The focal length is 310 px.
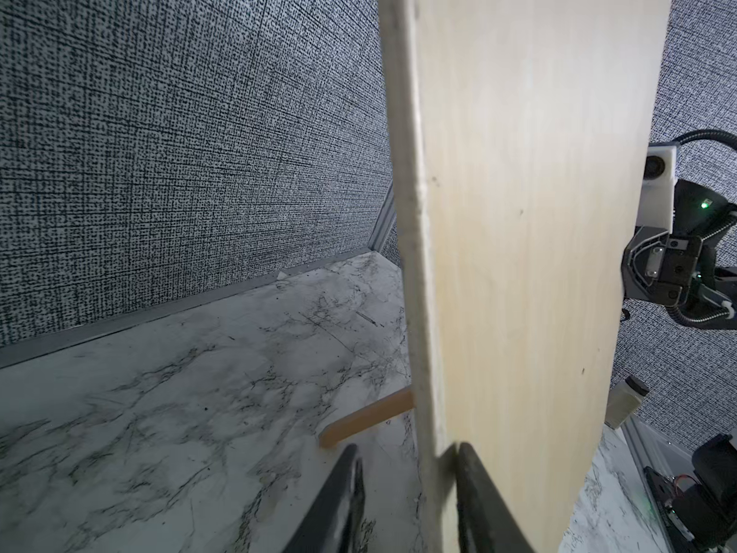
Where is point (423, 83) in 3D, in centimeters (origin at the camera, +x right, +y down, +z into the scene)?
(1.2, -3.7, 6.3)

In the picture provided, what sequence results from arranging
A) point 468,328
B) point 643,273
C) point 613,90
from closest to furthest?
point 468,328, point 613,90, point 643,273

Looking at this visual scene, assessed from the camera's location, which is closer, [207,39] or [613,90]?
[613,90]

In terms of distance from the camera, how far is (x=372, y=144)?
0.659m

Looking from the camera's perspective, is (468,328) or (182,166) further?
(182,166)

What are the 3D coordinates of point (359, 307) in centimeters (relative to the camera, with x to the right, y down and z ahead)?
(-1.3, 5.3, 56.5)

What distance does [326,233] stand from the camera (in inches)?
25.92

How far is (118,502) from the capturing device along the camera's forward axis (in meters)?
0.234

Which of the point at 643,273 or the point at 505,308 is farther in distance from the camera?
the point at 643,273

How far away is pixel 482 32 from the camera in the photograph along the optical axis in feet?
0.244

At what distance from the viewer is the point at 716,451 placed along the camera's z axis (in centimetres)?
38.1

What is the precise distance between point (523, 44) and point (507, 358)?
0.096m

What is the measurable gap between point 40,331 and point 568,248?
452 millimetres

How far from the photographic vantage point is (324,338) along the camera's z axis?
0.460 m

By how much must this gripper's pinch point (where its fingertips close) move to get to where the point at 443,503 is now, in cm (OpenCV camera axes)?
(1.0, 0.8, -1.0)

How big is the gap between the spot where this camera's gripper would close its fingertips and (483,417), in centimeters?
2.9

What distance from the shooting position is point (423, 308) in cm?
7.3

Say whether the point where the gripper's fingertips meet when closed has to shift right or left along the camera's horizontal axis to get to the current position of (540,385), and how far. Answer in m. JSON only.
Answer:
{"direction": "right", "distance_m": 0.072}

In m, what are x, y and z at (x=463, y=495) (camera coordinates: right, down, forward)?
(0.024, 0.051, 0.074)

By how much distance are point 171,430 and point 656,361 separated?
895 mm

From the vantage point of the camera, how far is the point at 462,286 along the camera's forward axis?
0.267 feet

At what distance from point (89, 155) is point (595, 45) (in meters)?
0.382

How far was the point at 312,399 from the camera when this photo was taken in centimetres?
36.5

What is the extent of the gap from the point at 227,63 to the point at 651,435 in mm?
994

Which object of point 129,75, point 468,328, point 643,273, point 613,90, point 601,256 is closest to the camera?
point 468,328

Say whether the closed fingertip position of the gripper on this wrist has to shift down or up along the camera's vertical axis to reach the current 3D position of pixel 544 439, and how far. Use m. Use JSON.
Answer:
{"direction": "down", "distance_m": 0.032}
